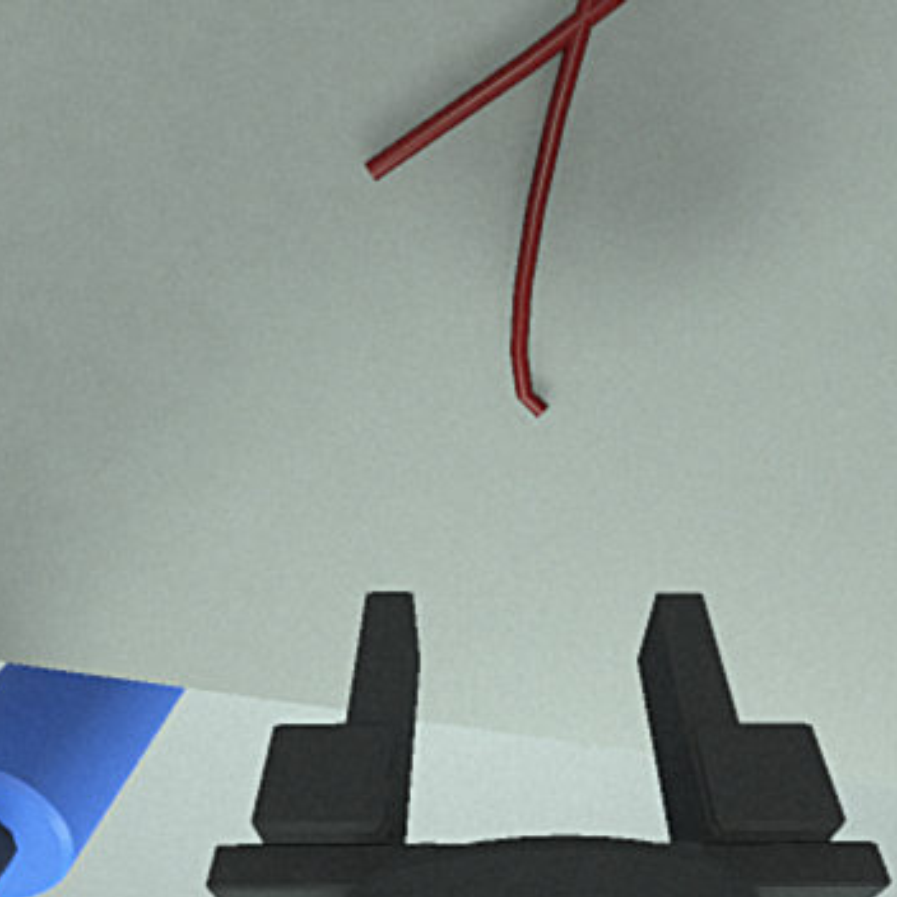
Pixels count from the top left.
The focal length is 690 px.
What's the straight-line gap from fingertip to the spot at (505, 256), in mm?
Answer:
About 136 millimeters.
I need the distance from the fingertips to the spot at (205, 439). Measure in mm.
Answer:
About 171 millimeters.
To center the gripper on the spot at (184, 271), go left or right?
Answer:
Left.
what's the forward distance to the spot at (184, 271) from the fingertips along the tool axis
Measure in mm.
Answer:
About 138 millimeters.
